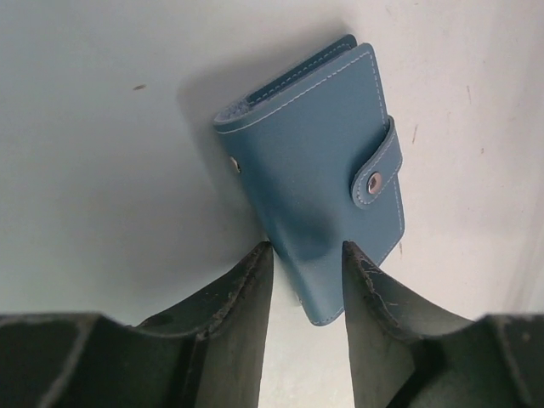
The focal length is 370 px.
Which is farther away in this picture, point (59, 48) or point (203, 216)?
Point (203, 216) lies farther out.

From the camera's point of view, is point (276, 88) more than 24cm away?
No

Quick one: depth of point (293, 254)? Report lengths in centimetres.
Point (293, 254) sits about 14.6cm away.

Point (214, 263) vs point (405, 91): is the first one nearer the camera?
Yes

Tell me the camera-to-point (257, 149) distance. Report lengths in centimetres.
Roughly 12.0cm from the viewpoint.

